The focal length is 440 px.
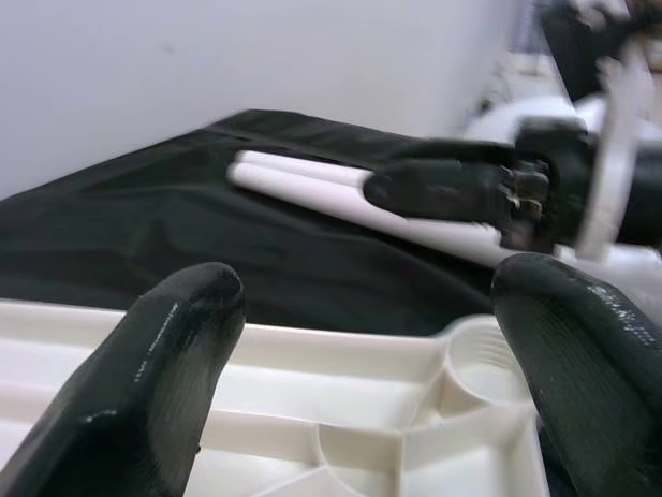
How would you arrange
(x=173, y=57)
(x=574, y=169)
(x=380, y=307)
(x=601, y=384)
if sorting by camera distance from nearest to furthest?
(x=601, y=384)
(x=574, y=169)
(x=380, y=307)
(x=173, y=57)

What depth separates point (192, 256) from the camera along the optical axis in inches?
13.15

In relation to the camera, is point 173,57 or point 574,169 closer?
point 574,169

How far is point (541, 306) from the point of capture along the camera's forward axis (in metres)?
0.081

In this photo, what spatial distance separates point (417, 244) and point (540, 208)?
5.85 inches

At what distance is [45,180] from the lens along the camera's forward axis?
1.381 ft

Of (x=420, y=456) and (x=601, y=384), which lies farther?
(x=420, y=456)

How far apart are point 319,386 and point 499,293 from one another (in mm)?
137

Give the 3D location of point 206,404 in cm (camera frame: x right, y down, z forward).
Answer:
(-2.3, 2.9, 8.2)

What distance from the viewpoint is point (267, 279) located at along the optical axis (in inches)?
12.12

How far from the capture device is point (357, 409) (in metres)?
0.203

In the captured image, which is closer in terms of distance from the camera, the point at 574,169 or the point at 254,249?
the point at 574,169

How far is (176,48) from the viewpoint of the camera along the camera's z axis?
19.71 inches

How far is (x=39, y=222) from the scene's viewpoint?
0.384m

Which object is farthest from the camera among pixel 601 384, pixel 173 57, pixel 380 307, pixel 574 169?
pixel 173 57

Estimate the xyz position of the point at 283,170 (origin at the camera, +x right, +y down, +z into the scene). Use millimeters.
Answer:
(-44, -73, 411)

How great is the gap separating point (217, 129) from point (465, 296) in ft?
1.397

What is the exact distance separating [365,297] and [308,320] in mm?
42

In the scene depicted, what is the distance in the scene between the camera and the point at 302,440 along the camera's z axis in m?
0.192

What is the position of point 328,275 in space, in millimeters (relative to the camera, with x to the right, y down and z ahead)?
(-2, 19, 310)

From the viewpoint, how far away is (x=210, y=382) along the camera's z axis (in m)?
0.082

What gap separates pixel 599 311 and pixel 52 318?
10.87 inches

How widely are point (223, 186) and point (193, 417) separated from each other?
1.268ft
